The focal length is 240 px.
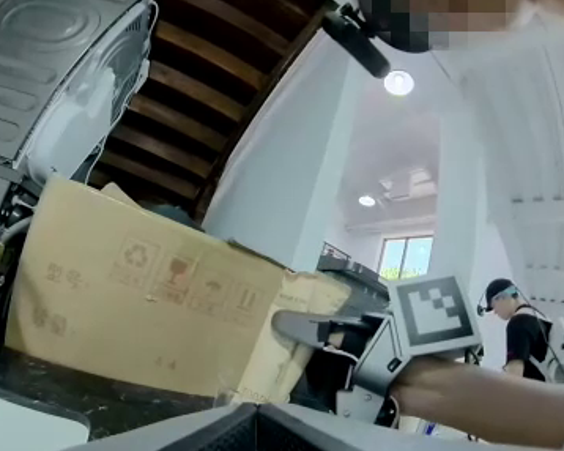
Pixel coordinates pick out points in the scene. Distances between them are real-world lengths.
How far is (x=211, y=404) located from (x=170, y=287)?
0.688 ft

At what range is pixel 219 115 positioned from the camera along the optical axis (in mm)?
1731

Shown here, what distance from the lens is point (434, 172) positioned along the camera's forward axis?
3145mm

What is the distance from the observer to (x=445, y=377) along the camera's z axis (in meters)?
0.150

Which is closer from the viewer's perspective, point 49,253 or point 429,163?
point 49,253

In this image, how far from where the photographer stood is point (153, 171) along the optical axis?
199.0 cm

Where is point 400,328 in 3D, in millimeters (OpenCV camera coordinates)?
(94, 75, 165)

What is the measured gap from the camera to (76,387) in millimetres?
200

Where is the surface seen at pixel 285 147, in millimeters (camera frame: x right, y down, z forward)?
(23, -396, 1233)

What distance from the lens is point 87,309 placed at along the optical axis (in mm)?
261

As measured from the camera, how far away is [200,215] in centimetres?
226.1

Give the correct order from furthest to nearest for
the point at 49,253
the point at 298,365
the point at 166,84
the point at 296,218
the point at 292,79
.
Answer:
the point at 292,79, the point at 166,84, the point at 296,218, the point at 49,253, the point at 298,365

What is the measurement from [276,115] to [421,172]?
8.194 ft

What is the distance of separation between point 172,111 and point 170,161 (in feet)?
1.333

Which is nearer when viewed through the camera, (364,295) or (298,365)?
(298,365)

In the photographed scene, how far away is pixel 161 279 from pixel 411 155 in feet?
11.679

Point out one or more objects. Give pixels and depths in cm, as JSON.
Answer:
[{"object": "large cardboard sheet", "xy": [145, 303], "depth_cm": 29.8}]

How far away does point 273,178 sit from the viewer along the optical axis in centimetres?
117.8
